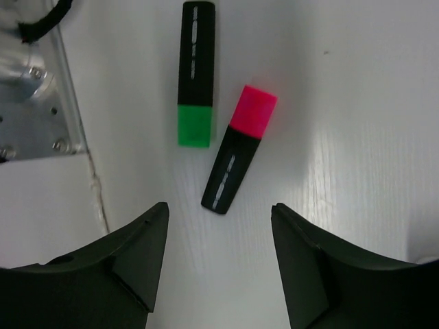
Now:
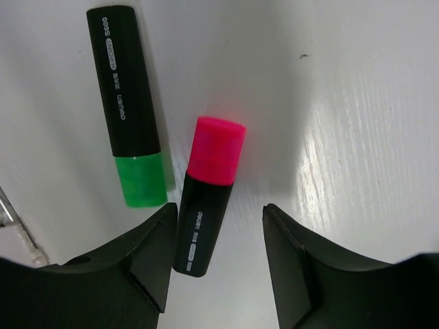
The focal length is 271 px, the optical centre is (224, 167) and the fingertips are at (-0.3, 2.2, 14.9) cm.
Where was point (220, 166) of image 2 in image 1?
[254, 122]
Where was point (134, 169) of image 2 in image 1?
[190, 116]
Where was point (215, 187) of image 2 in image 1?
[248, 138]
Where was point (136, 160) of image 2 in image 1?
[193, 110]
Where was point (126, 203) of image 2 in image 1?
[178, 142]
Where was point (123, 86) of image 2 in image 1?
[198, 54]
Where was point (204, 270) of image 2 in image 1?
[226, 209]
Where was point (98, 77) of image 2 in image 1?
[180, 46]
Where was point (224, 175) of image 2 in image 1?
[256, 130]
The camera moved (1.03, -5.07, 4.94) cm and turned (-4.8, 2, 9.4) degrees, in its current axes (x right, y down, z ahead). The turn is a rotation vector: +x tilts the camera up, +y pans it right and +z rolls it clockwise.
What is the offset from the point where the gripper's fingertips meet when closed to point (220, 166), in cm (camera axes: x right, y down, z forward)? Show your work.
Match in image 1: (254, 122)
Lens distortion: small
Corrected for the turn = (254, 122) rotated by (4.8, -2, -9.4) degrees = (235, 95)
Disparity in y = 95 − 166 = -71 px
Pixels from centre = 95 − 167 = -72 px
Depth = (focal length × move down − pixels from centre × move ahead) / disparity = (271 × (-5.07) − (-72) × 4.94) / (-71) = (-1373.97 − (-355.68)) / (-71) = -1018.29 / (-71) = 14.3 cm
Right of the camera = (x − centre x) × depth / focal length = (220 − 224) × 14.3 / 271 = -0.2 cm
Down from the camera = (y − centre y) × depth / focal length = (166 − 167) × 14.3 / 271 = -0.1 cm
From the fingertips = (right, down, depth) − fingertips = (-0.2, -0.1, 14.3) − (-0.3, 2.2, 14.9) = (0.1, -2.3, -0.6) cm
Would the fingertips close on that exact spot? no
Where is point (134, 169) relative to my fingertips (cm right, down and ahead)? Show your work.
Match in image 1: (190, 116)
Lens distortion: small
Corrected for the turn = (190, 116) rotated by (4.8, -2, -9.4) degrees = (170, 99)
Disparity in y = 99 − 169 = -70 px
Pixels from centre = 99 − 167 = -68 px
Depth = (focal length × move down − pixels from centre × move ahead) / disparity = (271 × (-5.07) − (-68) × 4.94) / (-70) = (-1373.97 − (-335.92)) / (-70) = -1038.05 / (-70) = 14.8 cm
Right of the camera = (x − centre x) × depth / focal length = (134 − 224) × 14.8 / 271 = -4.9 cm
Down from the camera = (y − centre y) × depth / focal length = (169 − 167) × 14.8 / 271 = 0.1 cm
From the fingertips = (right, down, depth) − fingertips = (-4.9, 0.1, 14.8) − (-0.3, 2.2, 14.9) = (-4.6, -2.1, -0.1) cm
Would the fingertips close on that exact spot? maybe
